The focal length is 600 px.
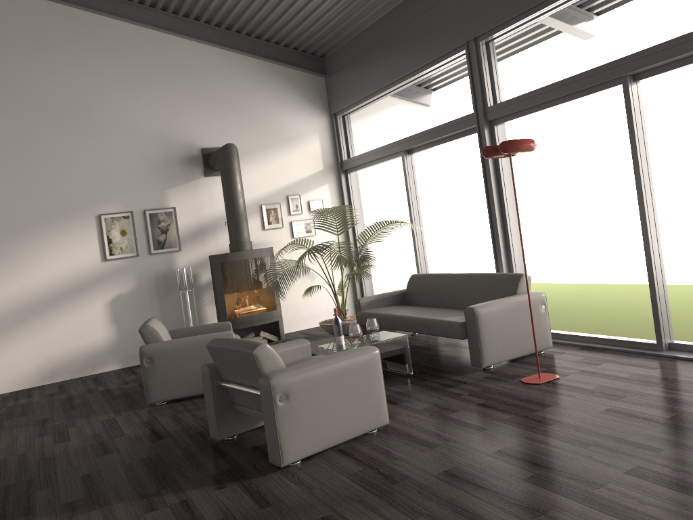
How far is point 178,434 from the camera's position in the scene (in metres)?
4.35

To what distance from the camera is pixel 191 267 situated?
754cm

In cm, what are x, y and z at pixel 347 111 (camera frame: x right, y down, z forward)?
(1, -180, 861)

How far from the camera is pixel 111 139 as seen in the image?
296 inches

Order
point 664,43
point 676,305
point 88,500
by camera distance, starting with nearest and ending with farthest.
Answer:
1. point 88,500
2. point 664,43
3. point 676,305

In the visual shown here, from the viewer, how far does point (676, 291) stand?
24.8 ft

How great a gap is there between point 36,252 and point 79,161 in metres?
1.20

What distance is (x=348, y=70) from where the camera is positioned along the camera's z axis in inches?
329

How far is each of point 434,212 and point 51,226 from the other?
563cm

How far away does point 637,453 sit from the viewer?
2.99m

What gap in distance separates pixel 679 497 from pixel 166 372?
4.06m

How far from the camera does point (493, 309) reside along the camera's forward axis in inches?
197

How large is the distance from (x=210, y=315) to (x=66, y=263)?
73.8 inches

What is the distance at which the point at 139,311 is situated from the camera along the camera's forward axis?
756 cm

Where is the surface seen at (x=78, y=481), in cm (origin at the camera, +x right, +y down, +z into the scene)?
(-164, 149, 367)

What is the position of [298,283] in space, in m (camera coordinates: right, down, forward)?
(-0.68, 0.67, 8.60)

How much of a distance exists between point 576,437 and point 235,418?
2159 mm

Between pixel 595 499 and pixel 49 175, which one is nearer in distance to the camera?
pixel 595 499

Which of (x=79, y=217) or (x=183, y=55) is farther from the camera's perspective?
(x=183, y=55)

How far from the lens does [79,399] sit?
5.99 meters

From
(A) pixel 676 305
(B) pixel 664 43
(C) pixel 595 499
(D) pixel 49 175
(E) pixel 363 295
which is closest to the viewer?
(C) pixel 595 499

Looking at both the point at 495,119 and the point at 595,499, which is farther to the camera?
the point at 495,119

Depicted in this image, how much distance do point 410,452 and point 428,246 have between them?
645 centimetres
